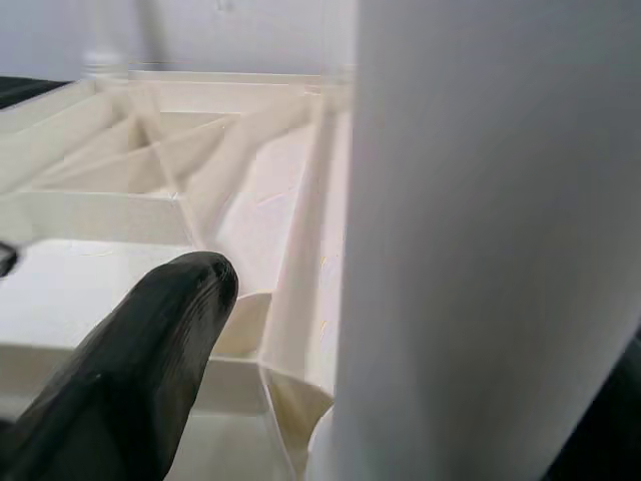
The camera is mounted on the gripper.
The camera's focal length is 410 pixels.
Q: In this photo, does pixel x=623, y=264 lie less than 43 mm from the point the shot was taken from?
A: No
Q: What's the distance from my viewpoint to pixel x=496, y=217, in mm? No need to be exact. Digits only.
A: 62
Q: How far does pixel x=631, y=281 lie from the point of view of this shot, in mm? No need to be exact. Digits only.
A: 62
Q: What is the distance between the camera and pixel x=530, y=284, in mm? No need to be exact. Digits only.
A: 65
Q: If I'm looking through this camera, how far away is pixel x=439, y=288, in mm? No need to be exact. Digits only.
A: 68
